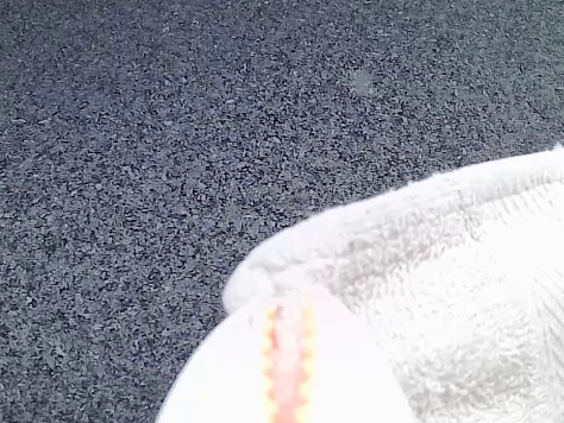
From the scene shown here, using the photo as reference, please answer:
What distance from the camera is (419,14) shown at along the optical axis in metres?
0.305

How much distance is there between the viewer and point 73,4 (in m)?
0.278

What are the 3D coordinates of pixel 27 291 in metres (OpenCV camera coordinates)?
(-0.089, 0.028, 0.212)

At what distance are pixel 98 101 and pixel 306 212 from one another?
0.313 feet

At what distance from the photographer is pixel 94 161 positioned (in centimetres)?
24.1

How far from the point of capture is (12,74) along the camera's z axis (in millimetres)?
255

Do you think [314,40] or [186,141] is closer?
[186,141]

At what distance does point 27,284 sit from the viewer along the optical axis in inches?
8.41

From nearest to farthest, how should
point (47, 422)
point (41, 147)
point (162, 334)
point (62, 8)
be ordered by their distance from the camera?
point (47, 422) → point (162, 334) → point (41, 147) → point (62, 8)

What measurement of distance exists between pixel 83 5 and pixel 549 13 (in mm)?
247

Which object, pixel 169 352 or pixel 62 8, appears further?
pixel 62 8

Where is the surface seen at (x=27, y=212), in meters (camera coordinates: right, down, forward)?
(-0.094, 0.001, 0.226)

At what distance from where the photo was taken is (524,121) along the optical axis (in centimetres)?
28.1

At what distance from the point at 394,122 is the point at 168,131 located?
0.305ft

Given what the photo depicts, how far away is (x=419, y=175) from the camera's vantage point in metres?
0.258

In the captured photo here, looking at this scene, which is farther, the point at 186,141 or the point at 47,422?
the point at 186,141

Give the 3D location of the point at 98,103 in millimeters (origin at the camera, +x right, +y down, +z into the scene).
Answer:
(-74, -43, 253)

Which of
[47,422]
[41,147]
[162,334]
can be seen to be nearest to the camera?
[47,422]

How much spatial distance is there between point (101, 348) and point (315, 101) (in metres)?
0.133

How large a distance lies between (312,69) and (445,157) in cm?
6.8

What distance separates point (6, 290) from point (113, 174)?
2.40 inches

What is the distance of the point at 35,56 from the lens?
261 mm

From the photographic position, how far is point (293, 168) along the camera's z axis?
25.1cm
